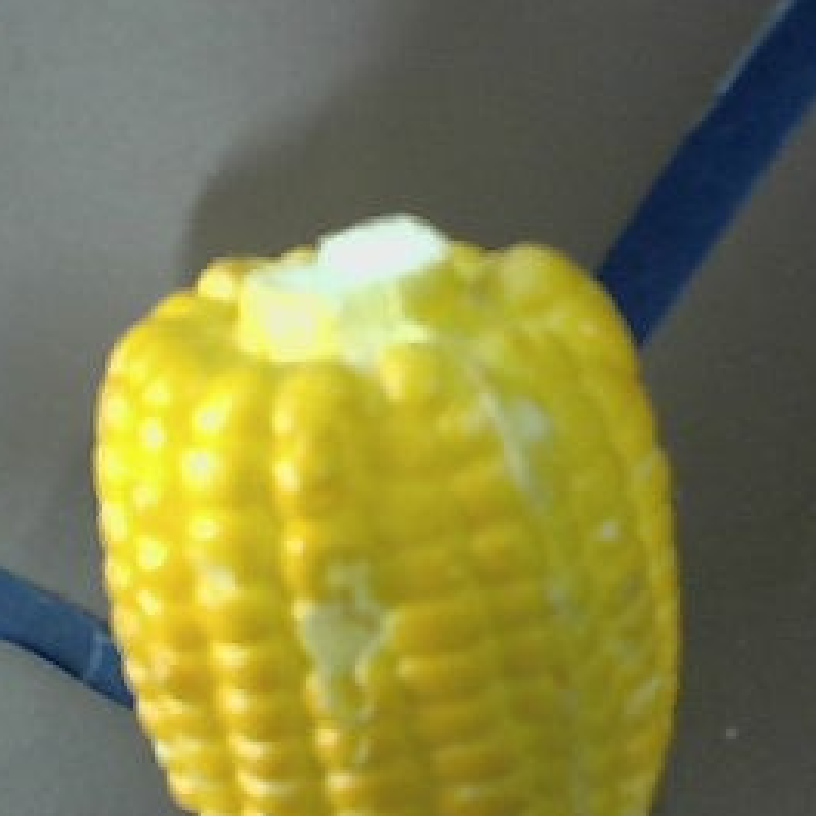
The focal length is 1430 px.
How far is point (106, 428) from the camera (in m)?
0.124
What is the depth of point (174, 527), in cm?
11.5
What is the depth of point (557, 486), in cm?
11.4
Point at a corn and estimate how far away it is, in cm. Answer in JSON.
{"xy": [384, 477], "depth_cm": 11.1}
